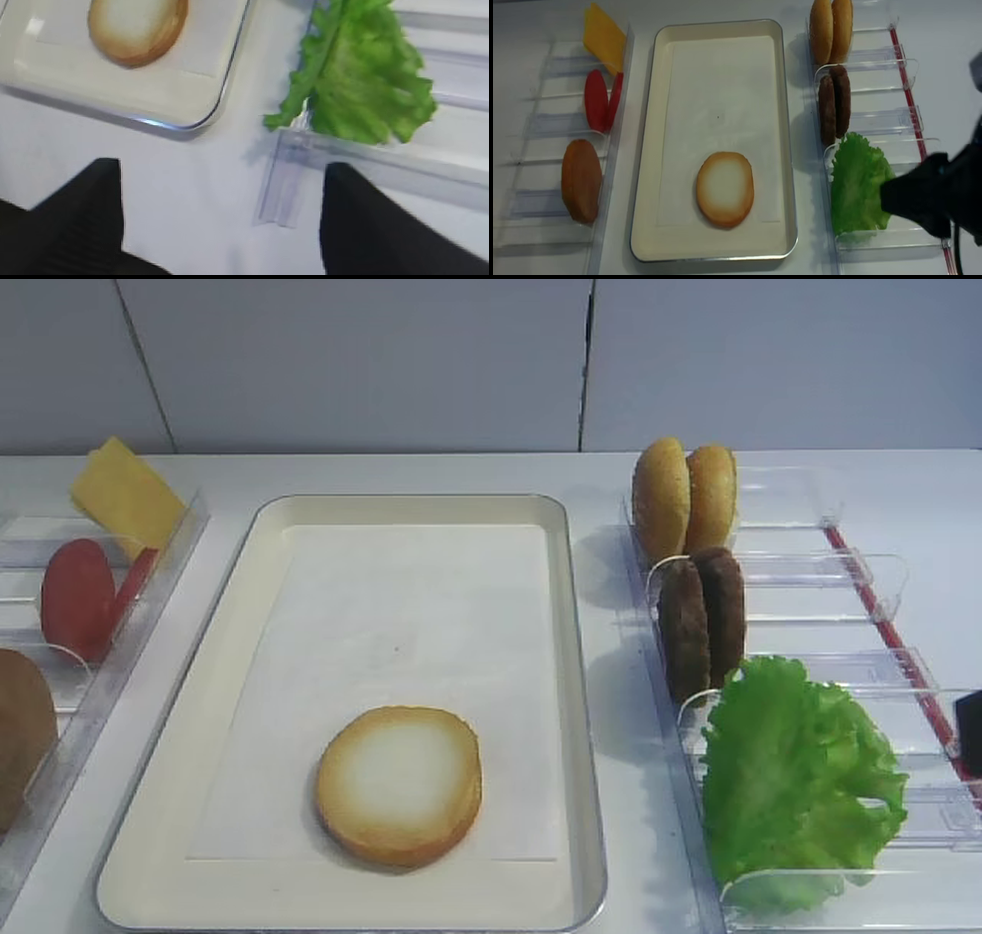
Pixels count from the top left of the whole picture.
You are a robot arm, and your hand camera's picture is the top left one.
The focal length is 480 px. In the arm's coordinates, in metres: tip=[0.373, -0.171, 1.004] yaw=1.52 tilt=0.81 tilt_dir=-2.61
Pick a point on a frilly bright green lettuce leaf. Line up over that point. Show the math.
Frilly bright green lettuce leaf: pixel (360, 61)
Going straight down, the gripper lands at: (392, 206)
Error right in the picture ≈ 0.002 m
Error up in the picture ≈ 0.072 m
Picture right, in the arm's axes = (cos(yaw), sin(yaw)) = (cos(1.52), sin(1.52)) = (0.051, 0.999)
Picture up, in the arm's axes = (-sin(yaw), cos(yaw)) = (-0.999, 0.051)
Move = error right × picture right + error up × picture up = 0.002 × (0.051, 0.999) + 0.072 × (-0.999, 0.051) = (-0.072, 0.006) m
Target = tip + move = (0.373, -0.171) + (-0.072, 0.006) = (0.301, -0.165) m
Distance to move = √((-0.072)² + 0.006²) = 0.072 m
Lined up to begin with (within 0.02 m)? 0.072 ≥ 0.02, so no
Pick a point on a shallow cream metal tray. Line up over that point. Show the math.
Shallow cream metal tray: pixel (59, 85)
Going straight down, the gripper lands at: (392, 206)
Error right in the picture ≈ -0.277 m
Error up in the picture ≈ 0.105 m
Picture right, in the arm's axes = (cos(yaw), sin(yaw)) = (cos(1.52), sin(1.52)) = (0.051, 0.999)
Picture up, in the arm's axes = (-sin(yaw), cos(yaw)) = (-0.999, 0.051)
Move = error right × picture right + error up × picture up = -0.277 × (0.051, 0.999) + 0.105 × (-0.999, 0.051) = (-0.119, -0.271) m
Target = tip + move = (0.373, -0.171) + (-0.119, -0.271) = (0.254, -0.442) m
Distance to move = √((-0.119)² + (-0.271)²) = 0.296 m
Lined up to begin with (within 0.02 m)? 0.296 ≥ 0.02, so no
